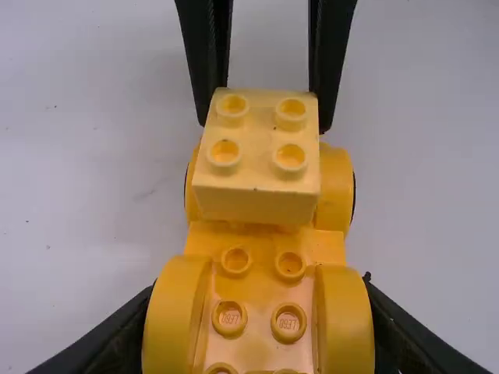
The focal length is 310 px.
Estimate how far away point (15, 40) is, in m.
0.21
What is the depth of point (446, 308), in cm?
10.7
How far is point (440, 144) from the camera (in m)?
0.15
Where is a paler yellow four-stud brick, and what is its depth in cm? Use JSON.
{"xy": [257, 206], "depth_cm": 8.2}
